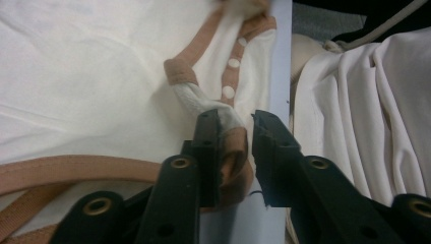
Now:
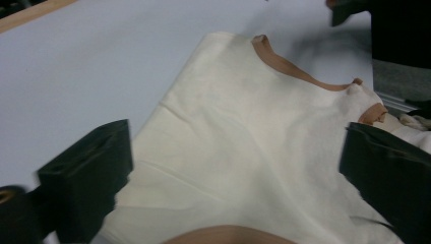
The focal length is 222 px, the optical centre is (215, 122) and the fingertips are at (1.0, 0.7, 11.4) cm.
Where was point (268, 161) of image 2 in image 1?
[155, 82]
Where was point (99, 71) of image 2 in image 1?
out of view
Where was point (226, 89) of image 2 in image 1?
[104, 2]
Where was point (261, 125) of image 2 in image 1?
[151, 42]
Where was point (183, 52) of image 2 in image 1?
out of view
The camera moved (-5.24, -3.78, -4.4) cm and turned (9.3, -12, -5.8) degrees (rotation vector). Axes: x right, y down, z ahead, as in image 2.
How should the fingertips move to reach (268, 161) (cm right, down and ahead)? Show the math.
Match in image 1: (155, 82)
Lens distortion: small
Corrected for the turn = (155, 82) rotated by (-9.3, 12, 5.8) degrees = (206, 116)
Parallax in x = 206 − 268 = -62 px
Pixels from centre = 206 − 215 = -9 px
Depth = (focal length × move right − pixels from centre × move ahead) ÷ parallax = (222 × (-5.24) − (-9) × (-4.4)) ÷ (-62) = (-1163.28 − 39.6) ÷ (-62) = -1202.88 ÷ (-62) = 19.4 cm
Right of the camera = (x − centre x) × depth ÷ focal length = (268 − 215) × 19.4 ÷ 222 = 4.6 cm
Down from the camera = (y − centre y) × depth ÷ focal length = (161 − 122) × 19.4 ÷ 222 = 3.4 cm
From the fingertips = (right, down, depth) − fingertips = (4.6, 3.4, 19.4) − (1.0, 0.7, 11.4) = (3.6, 2.7, 8.0) cm
Would the fingertips close on that exact spot? no
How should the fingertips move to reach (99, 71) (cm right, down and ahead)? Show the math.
Match in image 1: out of view, so can't triangulate
Depth by eye ≈ 26.7 cm
Right of the camera ≈ -14.2 cm
Down from the camera ≈ -6.2 cm
From the fingertips = (right, down, depth) − fingertips = (-14.2, -6.2, 26.7) − (1.0, 0.7, 11.4) = (-15.2, -6.9, 15.3) cm
Would the fingertips close on that exact spot? no
